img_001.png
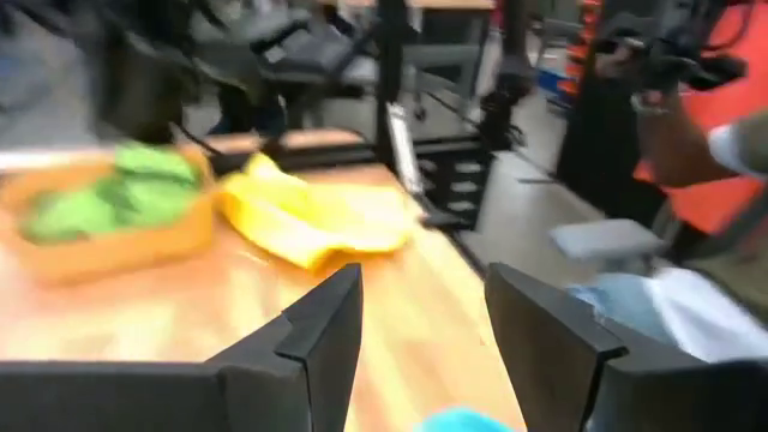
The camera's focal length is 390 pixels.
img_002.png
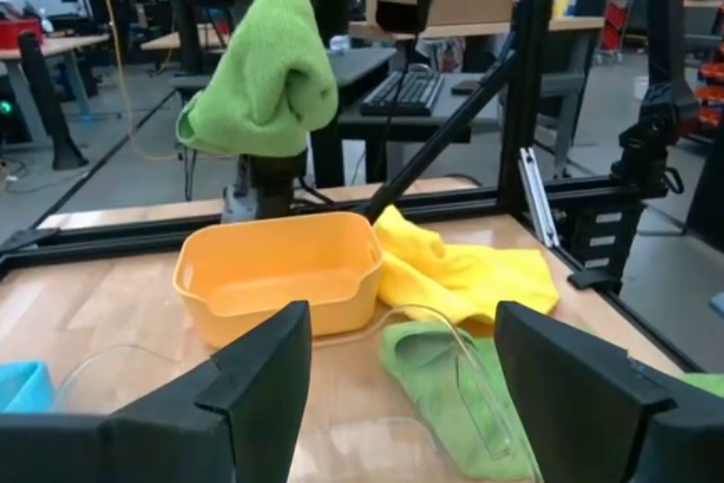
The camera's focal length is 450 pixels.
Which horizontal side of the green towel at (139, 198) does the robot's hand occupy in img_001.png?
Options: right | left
right
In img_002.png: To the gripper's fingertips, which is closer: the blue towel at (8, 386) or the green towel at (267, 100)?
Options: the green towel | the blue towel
the green towel
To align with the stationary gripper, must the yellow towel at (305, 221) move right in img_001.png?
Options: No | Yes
Yes
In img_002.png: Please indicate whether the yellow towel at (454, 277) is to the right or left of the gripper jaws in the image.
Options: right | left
right
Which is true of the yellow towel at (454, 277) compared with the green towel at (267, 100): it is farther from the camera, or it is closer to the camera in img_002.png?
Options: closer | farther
farther
